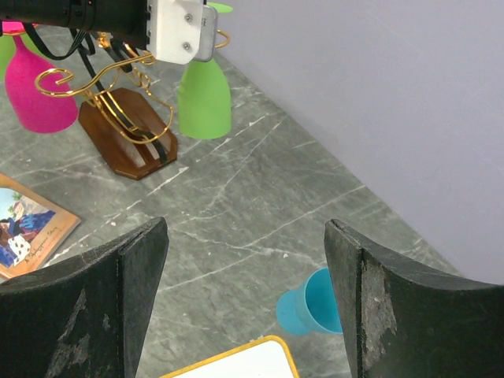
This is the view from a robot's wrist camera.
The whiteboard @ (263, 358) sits 30.5cm from the gripper's fingertips.
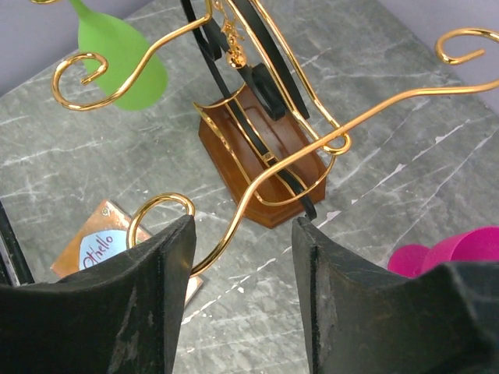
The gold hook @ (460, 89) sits 14.5cm from the gripper's fingertips.
